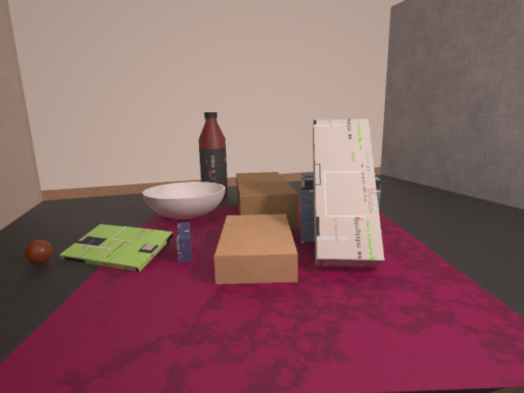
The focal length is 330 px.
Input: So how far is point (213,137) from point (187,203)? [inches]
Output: Approximately 8.5 inches
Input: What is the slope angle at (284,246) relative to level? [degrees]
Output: Approximately 0°
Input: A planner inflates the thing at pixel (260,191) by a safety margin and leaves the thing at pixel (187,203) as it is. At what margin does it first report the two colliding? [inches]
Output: Approximately 1.0 inches
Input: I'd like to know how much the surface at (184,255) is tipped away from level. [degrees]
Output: Approximately 90°
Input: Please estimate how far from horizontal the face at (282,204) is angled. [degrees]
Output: Approximately 90°
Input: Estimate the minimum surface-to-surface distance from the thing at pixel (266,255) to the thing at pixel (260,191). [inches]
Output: Approximately 0.7 inches
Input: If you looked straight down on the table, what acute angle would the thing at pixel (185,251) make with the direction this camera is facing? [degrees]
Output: Approximately 12°
